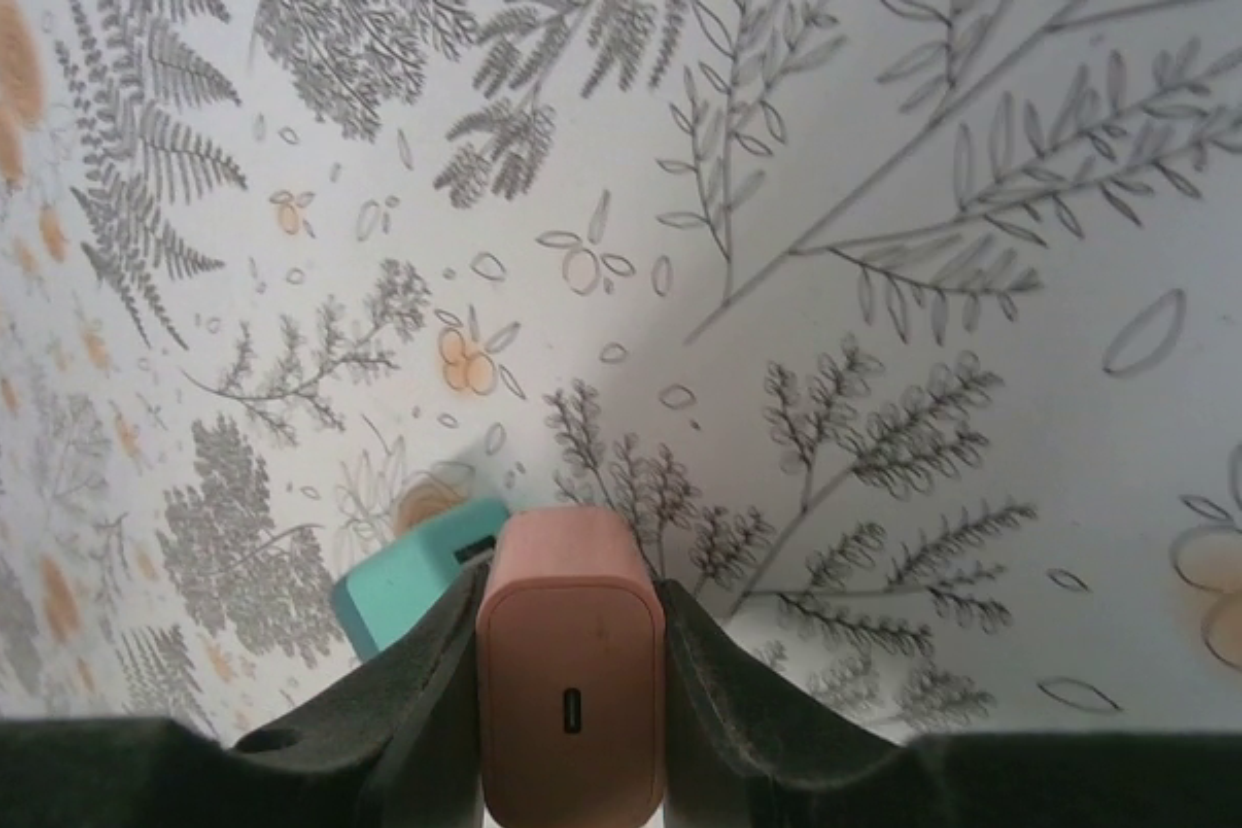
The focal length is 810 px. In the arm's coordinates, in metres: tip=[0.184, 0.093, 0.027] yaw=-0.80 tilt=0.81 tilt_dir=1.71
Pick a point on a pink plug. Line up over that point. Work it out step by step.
Pink plug: at (569, 709)
Spot straight below the gripper: (636, 559)
Offset right in the image ~ 0.021 m, ignoring height (the point only appears left of the landing spot because of the viewpoint)
Offset up in the image ~ 0.002 m
Image right, in the arm's axes = (cos(yaw), sin(yaw)) = (cos(-0.80), sin(-0.80)) = (0.697, -0.717)
Image up, in the arm's axes = (-sin(yaw), cos(yaw)) = (0.717, 0.697)
Move = offset right * image right + offset up * image up = 0.021 * (0.697, -0.717) + 0.002 * (0.717, 0.697) = (0.016, -0.014) m
Goal = tip + move = (0.184, 0.093) + (0.016, -0.014) = (0.200, 0.079) m
Length of the move = sqrt(0.016**2 + (-0.014)**2) = 0.021 m
Lined up before the move (within 0.02 m)? 0.021 >= 0.02, so no
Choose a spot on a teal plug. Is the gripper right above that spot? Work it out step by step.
Teal plug: at (408, 588)
Spot straight below the gripper: (636, 559)
Offset right in the image ~ -0.039 m
Offset up in the image ~ -0.010 m
Image right, in the arm's axes = (cos(yaw), sin(yaw)) = (cos(-0.80), sin(-0.80)) = (0.697, -0.717)
Image up, in the arm's axes = (-sin(yaw), cos(yaw)) = (0.717, 0.697)
Move = offset right * image right + offset up * image up = -0.039 * (0.697, -0.717) + (-0.010) * (0.717, 0.697) = (-0.034, 0.021) m
Goal = tip + move = (0.184, 0.093) + (-0.034, 0.021) = (0.150, 0.114) m
Length of the move = sqrt((-0.034)**2 + 0.021**2) = 0.040 m
Lined up (within 0.02 m)? 0.040 >= 0.02, so no
